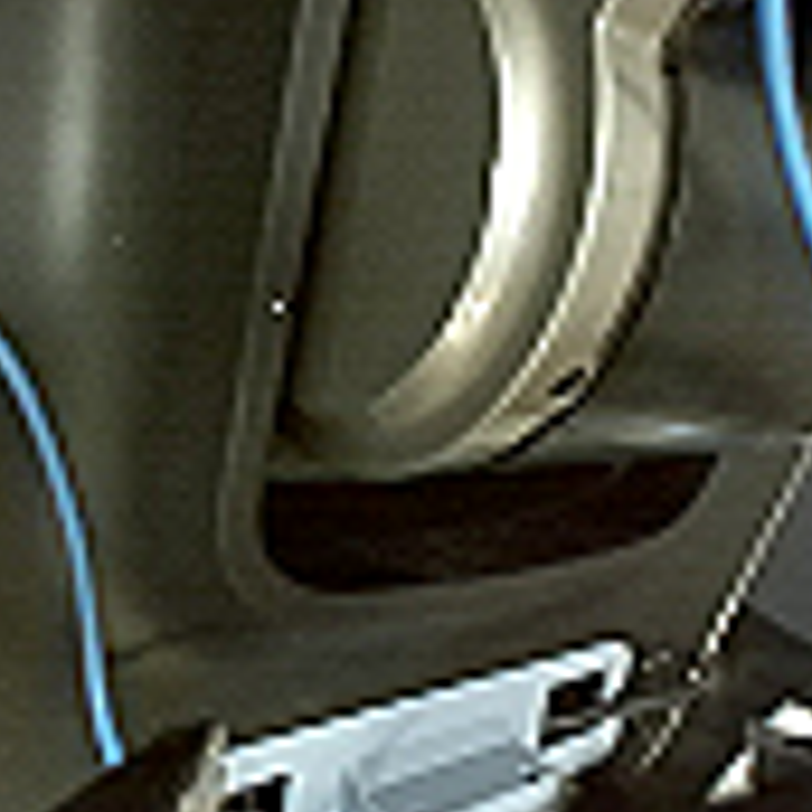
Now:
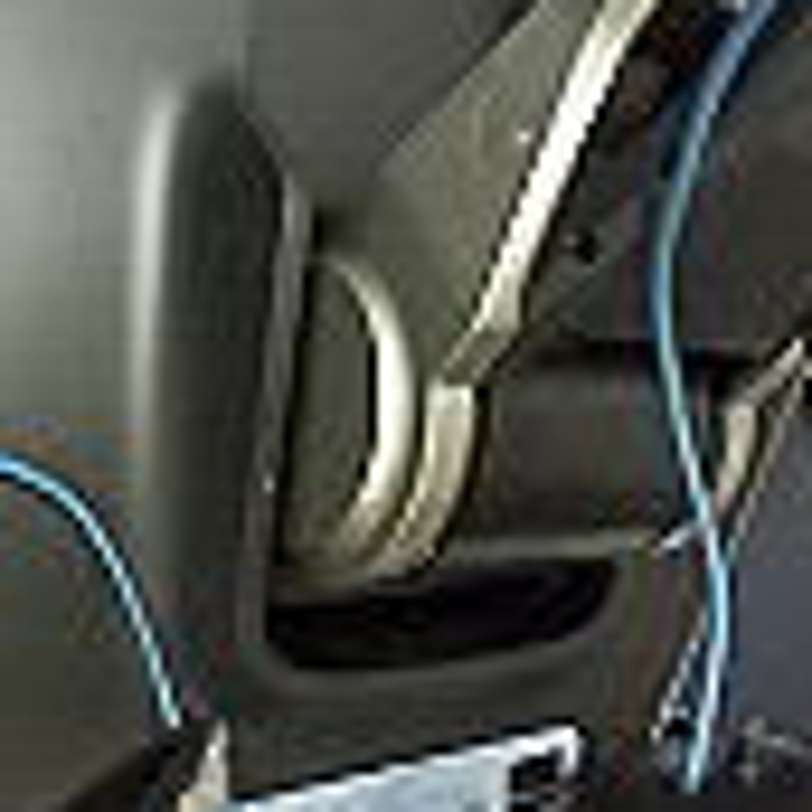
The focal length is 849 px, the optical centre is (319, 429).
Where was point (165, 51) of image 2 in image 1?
out of view
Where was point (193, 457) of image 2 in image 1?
[156, 255]
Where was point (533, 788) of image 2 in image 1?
[575, 712]
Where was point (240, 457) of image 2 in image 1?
[235, 258]
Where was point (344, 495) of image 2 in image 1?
[414, 328]
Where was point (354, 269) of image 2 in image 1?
out of view
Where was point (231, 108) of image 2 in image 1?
out of view
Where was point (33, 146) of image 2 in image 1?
out of view
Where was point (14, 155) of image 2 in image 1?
out of view
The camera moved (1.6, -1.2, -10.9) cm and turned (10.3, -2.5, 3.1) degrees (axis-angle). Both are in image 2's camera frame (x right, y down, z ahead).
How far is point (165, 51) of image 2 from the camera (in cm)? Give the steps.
Match in image 1: out of view, so can't triangulate
Estimated depth ≈ 29.6 cm
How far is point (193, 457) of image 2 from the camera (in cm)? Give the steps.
Match in image 1: (156, 255)
Lens distortion: small
Corrected for the turn = (156, 255) rotated by (-10.3, 2.5, -3.1) degrees = (192, 418)
Disparity in y = 418 - 457 = -39 px
Pixels from centre = 418 - 429 = -11 px
Depth = (focal length * move down - pixels from centre * move ahead) / disparity = (849 * (-1.2) - (-11) * (-10.9)) / (-39) = (-1018.8 - 119.9) / (-39) = -1138.7 / (-39) = 29.2 cm
